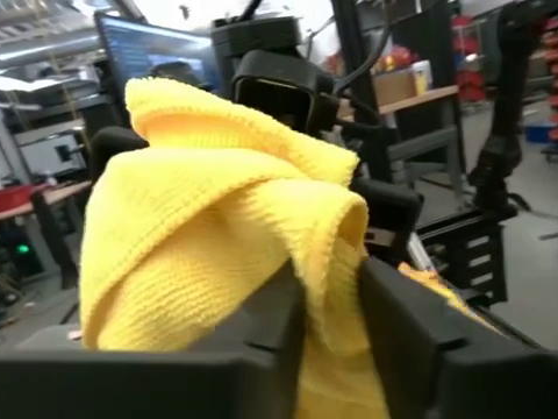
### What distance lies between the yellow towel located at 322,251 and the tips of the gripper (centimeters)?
2.1 cm.

